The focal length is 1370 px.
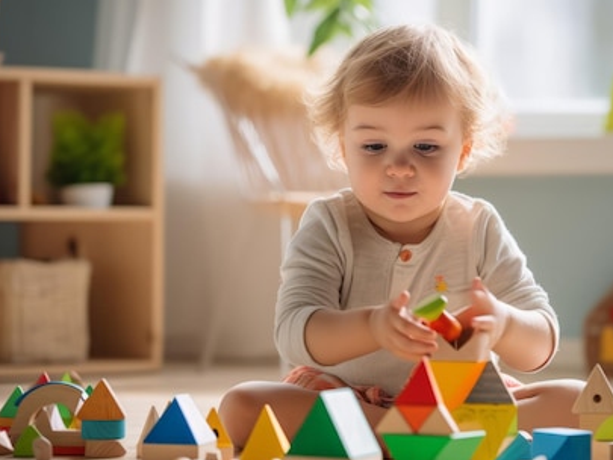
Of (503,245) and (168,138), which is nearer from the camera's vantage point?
(503,245)

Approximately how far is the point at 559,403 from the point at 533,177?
1.72 m

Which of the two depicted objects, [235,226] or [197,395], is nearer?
[197,395]

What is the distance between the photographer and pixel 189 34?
3.46 meters

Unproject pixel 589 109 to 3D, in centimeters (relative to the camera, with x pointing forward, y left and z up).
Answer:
(338, -70, 30)

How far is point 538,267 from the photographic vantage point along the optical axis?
3.30 metres

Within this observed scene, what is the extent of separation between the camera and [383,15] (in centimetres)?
341

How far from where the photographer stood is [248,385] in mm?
1662

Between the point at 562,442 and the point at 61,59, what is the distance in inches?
101

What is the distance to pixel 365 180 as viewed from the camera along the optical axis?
5.33 feet

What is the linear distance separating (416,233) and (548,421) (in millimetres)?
283

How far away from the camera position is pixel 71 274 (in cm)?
317

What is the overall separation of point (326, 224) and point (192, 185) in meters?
1.83

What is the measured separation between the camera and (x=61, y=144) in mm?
3214

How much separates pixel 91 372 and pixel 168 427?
1648mm

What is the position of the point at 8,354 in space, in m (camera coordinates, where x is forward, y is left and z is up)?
(3.06, 0.66, -0.28)

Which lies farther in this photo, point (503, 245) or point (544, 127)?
point (544, 127)

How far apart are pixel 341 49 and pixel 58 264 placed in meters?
0.86

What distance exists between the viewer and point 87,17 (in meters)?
3.65

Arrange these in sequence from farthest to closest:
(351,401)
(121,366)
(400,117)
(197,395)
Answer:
(121,366), (197,395), (400,117), (351,401)

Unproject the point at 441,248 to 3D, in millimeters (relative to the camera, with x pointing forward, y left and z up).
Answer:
(1693, -166, -23)

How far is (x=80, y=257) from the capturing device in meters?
3.34

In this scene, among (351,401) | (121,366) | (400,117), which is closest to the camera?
(351,401)
